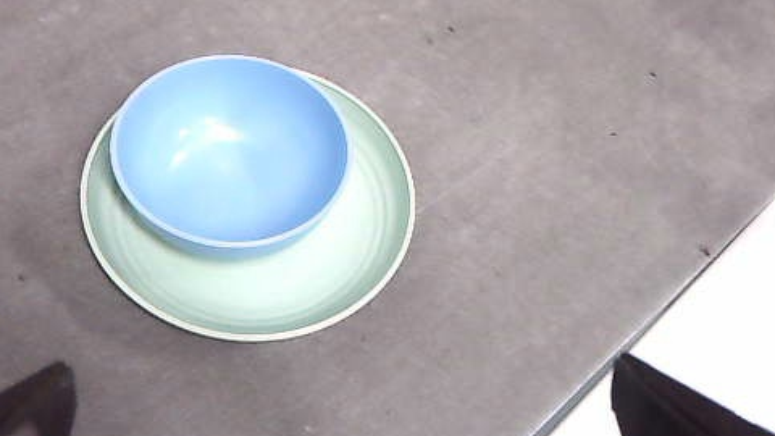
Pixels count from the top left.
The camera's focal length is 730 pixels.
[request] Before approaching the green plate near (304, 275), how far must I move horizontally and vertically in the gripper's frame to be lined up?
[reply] It's 2.6 cm to the left and 12.4 cm down.
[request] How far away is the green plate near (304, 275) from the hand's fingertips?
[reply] It's 31.7 cm.
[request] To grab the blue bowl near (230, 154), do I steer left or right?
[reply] Confirmed: left.
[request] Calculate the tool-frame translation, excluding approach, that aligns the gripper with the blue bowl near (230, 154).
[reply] To center the blue bowl near (230, 154) on the tool axis, the gripper moves 7.8 cm to the left and 6.8 cm down.
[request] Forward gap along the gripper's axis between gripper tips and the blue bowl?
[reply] 35.9 cm from the fingertips.
